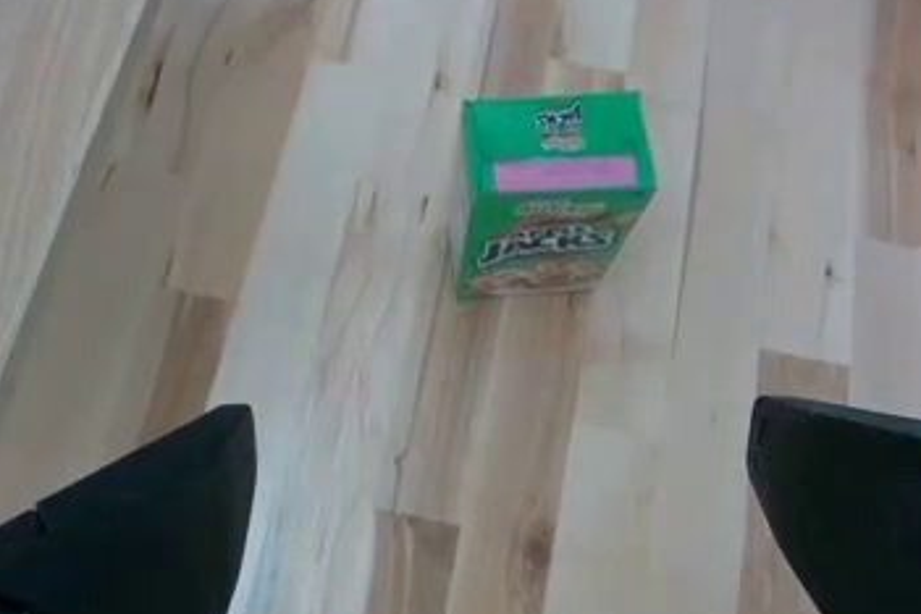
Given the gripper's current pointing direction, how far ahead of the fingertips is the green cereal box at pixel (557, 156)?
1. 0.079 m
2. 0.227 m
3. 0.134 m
2

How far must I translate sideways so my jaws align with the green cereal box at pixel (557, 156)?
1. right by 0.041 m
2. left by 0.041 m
1

